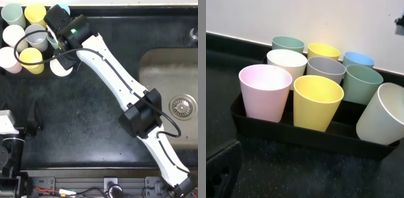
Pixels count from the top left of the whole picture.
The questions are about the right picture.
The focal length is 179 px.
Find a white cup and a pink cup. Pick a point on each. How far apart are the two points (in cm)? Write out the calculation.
White cup: pixel (286, 60), depth ~ 35.2 cm
Pink cup: pixel (265, 90), depth ~ 23.8 cm
Offset in the image plane ~ 6.5 cm
Depth offset = 35.2 - 23.8 = 11.4 cm
Distance = sqrt(offset in the image plane**2 + depth offset**2) = sqrt(6.5**2 + 11.4**2) = 13.1 cm
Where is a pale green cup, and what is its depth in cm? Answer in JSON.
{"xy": [363, 82], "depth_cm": 32.9}
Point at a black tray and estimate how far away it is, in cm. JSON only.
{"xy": [310, 136], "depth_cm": 26.5}
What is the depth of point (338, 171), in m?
0.258
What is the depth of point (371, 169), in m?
0.274
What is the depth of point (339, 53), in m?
0.435
